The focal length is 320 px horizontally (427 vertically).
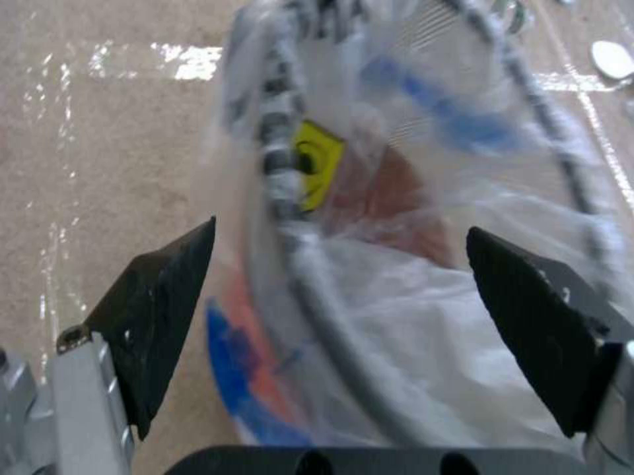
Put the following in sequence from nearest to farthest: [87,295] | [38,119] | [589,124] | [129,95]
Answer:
1. [87,295]
2. [38,119]
3. [129,95]
4. [589,124]

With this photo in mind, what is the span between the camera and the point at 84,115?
14.70 inches

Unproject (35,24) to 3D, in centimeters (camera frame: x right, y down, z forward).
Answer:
(-33.6, -18.8, 38.3)

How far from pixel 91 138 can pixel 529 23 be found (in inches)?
40.56

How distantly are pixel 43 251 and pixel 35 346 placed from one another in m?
0.07

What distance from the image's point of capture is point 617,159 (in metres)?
0.84

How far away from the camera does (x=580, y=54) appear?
0.94 meters

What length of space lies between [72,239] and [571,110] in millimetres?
1052

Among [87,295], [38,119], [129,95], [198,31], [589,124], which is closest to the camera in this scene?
[87,295]

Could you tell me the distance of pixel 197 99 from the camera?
433mm

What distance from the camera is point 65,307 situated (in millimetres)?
308

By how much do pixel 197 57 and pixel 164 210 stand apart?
0.601 feet

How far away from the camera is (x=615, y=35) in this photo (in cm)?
108.4

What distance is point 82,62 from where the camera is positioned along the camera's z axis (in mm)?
391

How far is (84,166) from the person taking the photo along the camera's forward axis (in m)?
0.36

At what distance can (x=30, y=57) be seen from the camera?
0.37 metres

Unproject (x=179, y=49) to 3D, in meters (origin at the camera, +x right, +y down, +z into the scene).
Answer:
(-0.192, -0.193, 0.445)

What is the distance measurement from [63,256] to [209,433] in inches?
7.75

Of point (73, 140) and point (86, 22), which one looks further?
point (86, 22)

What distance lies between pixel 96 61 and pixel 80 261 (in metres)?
0.20

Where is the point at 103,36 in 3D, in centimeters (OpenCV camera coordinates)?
(-27.4, -19.1, 41.0)

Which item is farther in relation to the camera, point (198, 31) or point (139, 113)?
point (198, 31)

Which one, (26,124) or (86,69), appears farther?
(86,69)
